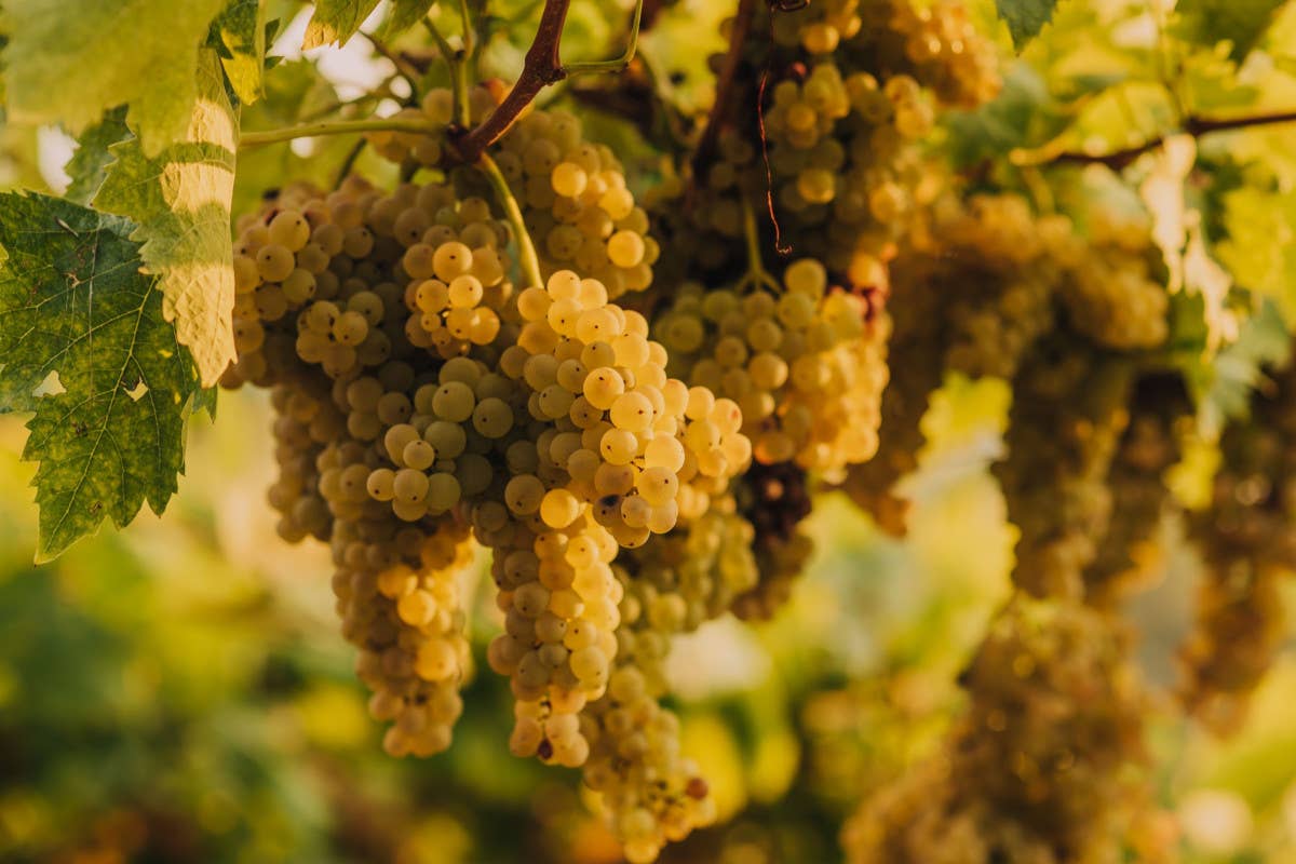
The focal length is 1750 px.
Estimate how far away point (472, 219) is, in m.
0.685
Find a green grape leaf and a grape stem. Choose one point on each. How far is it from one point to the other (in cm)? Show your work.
Green grape leaf: pixel (186, 220), depth ≈ 61.1 cm
Grape stem: pixel (335, 130), depth ≈ 67.1 cm
Offset across the image ≈ 5.9 cm
Depth offset = 67.1 − 61.1 = 6.0 cm
Straight-line distance = √(offset across the image² + depth offset²) = √(5.9² + 6.0²) = 8.4 cm
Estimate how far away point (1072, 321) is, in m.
0.937
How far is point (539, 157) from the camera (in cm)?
69.5
